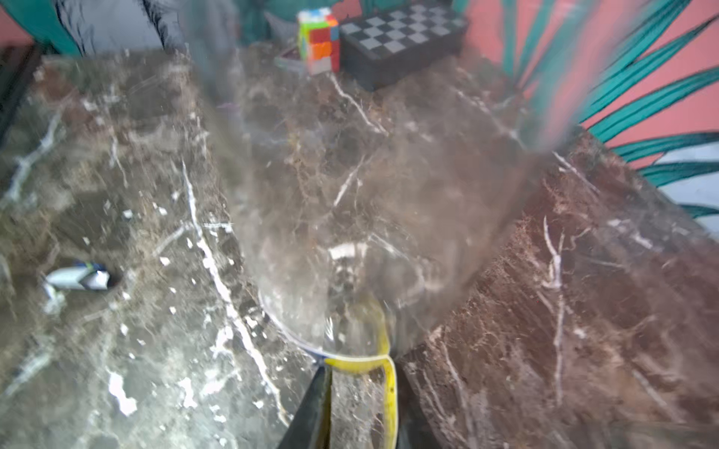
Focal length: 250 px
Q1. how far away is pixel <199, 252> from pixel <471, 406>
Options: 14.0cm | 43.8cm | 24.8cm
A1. 24.8cm

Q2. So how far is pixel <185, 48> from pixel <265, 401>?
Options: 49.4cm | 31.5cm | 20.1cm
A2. 49.4cm

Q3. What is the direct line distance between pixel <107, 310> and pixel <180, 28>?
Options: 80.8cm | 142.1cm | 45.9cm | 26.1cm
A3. 45.9cm

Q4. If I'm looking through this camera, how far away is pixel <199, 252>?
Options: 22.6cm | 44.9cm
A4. 22.6cm

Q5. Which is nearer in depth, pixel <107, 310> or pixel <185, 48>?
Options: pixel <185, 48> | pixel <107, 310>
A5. pixel <107, 310>

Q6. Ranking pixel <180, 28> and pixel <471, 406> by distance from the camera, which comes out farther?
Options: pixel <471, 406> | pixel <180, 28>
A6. pixel <180, 28>

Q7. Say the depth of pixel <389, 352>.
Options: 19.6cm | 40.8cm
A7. 19.6cm

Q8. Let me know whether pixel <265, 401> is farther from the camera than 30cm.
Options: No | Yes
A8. No

